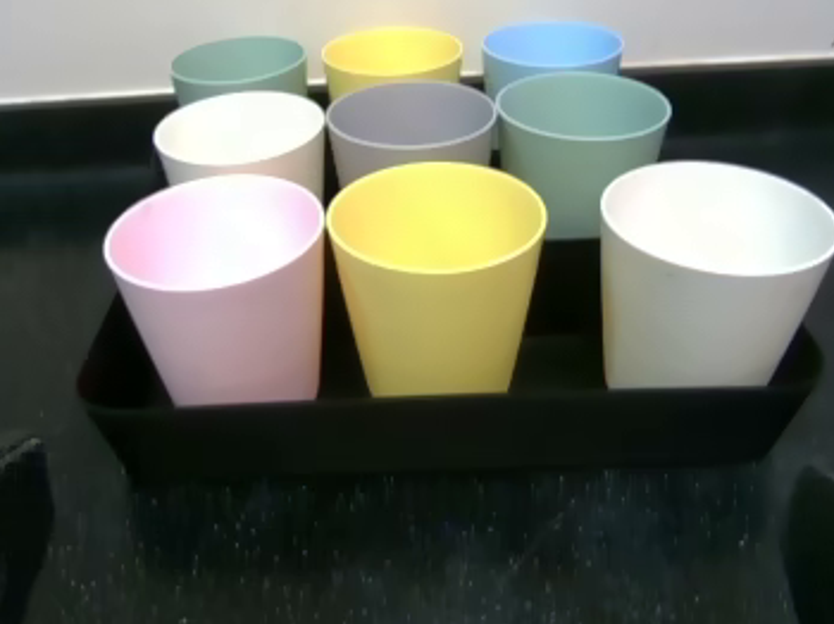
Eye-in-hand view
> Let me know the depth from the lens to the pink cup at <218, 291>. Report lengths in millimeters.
247 mm.
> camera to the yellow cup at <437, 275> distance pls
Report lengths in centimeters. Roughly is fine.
25 cm.
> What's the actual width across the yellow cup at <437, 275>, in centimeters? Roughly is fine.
7 cm.
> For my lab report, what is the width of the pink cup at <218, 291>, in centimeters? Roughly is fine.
7 cm.
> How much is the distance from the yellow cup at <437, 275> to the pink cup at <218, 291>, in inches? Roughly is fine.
3 in.
